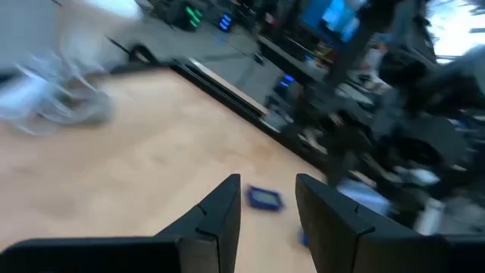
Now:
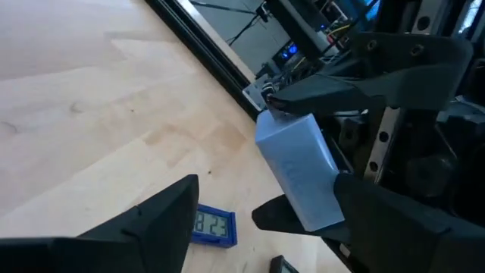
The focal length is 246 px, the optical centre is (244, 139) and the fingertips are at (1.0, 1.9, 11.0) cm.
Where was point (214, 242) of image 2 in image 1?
[271, 207]
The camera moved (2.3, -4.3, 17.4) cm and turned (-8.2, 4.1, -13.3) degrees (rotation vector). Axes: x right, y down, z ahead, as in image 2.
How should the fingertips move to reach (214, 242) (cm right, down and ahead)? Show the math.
Match in image 1: (271, 207)
Lens distortion: small
Without the rotation = (271, 207) rotated by (8.2, -4.1, 13.3) degrees = (241, 173)
Parallax in y = 173 − 242 = -69 px
Pixels from centre = 173 − 139 = 34 px
Depth = (focal length × move down − pixels from centre × move ahead) / parallax = (246 × (-4.3) − 34 × 17.4) / (-69) = (-1057.8 − 591.6) / (-69) = -1649.4 / (-69) = 23.9 cm
Right of the camera = (x − centre x) × depth / focal length = (214 − 244) × 23.9 / 246 = -2.9 cm
Down from the camera = (y − centre y) × depth / focal length = (242 − 139) × 23.9 / 246 = 10.0 cm
From the fingertips = (right, down, depth) − fingertips = (-2.9, 10.0, 23.9) − (1.0, 1.9, 11.0) = (-3.9, 8.1, 12.9) cm
Between the fingers? no
